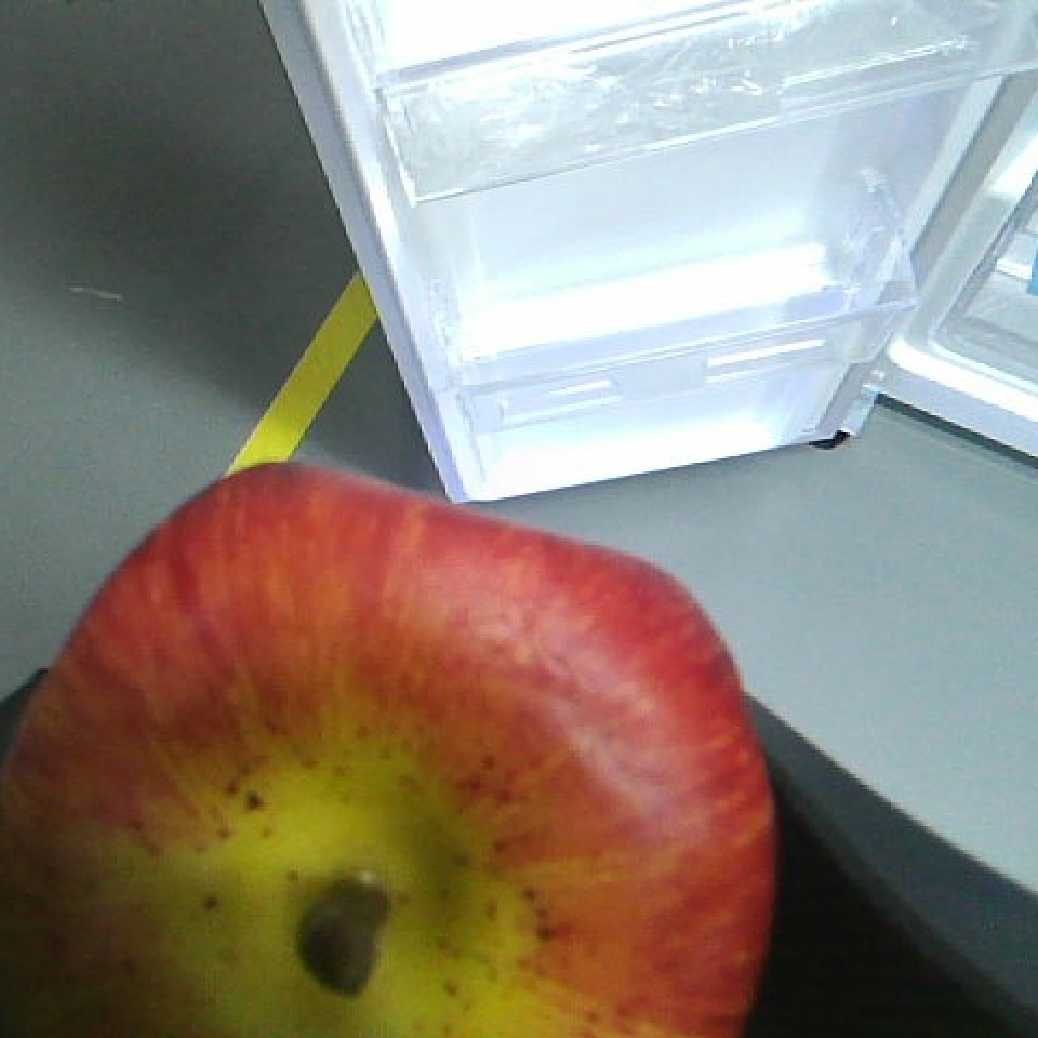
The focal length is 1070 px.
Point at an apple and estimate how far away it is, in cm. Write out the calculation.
Pixel: (394, 734)
Endpoints: (11, 750), (760, 750)
Apparent size = 760 − 11 = 749 px
True size ≈ 6.5 cm
Distance = focal length × true size ÷ apparent size = 1070 × 6.5 ÷ 749 = 9.3 cm
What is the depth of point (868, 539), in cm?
108.0
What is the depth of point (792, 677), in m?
1.04
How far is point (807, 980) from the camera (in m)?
0.09
